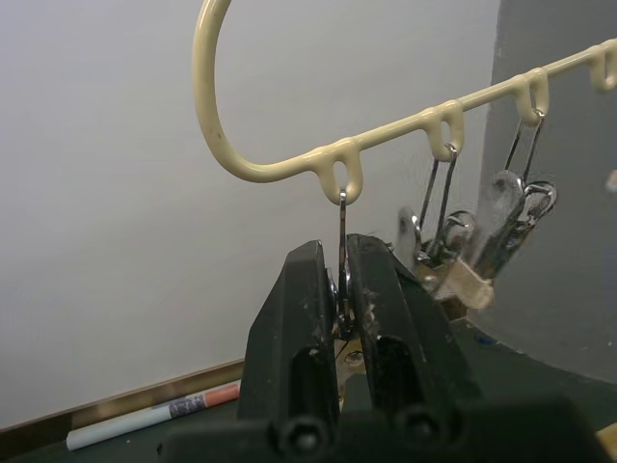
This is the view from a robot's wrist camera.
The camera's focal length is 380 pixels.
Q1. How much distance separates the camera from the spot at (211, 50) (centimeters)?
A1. 10.1cm

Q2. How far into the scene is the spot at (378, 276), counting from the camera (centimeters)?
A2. 7.9cm

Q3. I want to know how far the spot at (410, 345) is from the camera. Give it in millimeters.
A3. 64mm

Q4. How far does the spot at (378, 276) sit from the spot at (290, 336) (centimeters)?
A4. 2.2cm

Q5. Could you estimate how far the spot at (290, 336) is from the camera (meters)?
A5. 0.069m

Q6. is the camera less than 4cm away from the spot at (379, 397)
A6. no

